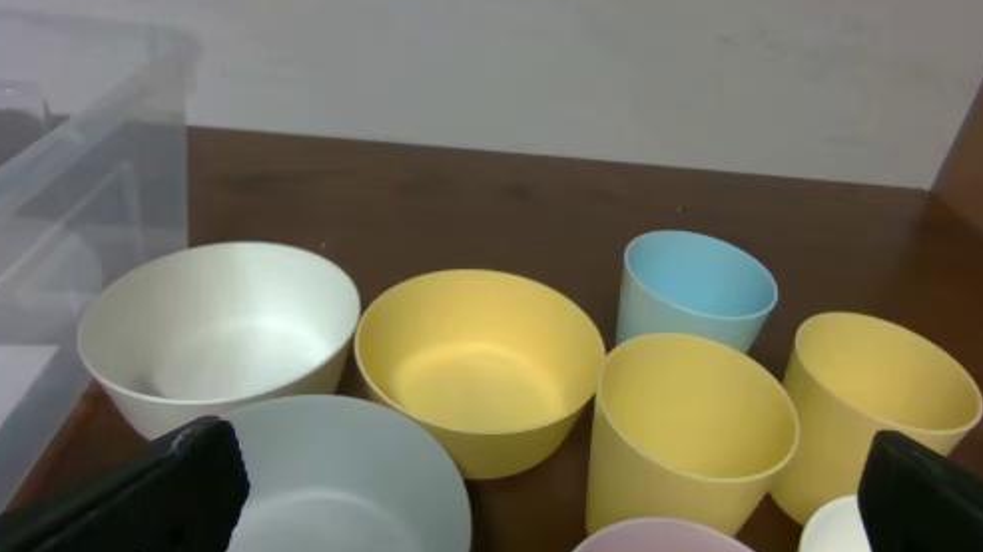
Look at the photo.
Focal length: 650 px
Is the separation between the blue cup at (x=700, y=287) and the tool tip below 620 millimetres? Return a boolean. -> true
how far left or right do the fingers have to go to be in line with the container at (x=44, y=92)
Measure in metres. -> It comes to 0.278 metres left.
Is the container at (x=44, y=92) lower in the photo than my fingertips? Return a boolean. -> False.
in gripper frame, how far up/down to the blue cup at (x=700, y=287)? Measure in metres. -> The gripper's vertical error to the blue cup at (x=700, y=287), expressed in its own frame, is 0.098 metres down.
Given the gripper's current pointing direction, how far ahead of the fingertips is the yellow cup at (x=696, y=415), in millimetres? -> 152 millimetres or so.
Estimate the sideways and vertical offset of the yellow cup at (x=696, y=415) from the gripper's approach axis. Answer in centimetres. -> The sideways and vertical offset from the gripper's axis to the yellow cup at (x=696, y=415) is 6.6 centimetres right and 11.3 centimetres down.
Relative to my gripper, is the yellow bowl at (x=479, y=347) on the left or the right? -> The yellow bowl at (x=479, y=347)? left.
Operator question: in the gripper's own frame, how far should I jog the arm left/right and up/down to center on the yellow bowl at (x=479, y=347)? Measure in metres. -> The gripper should go 0.037 metres left and 0.135 metres down.
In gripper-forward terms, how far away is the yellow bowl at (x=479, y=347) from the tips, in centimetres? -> Around 23.7 centimetres to go.
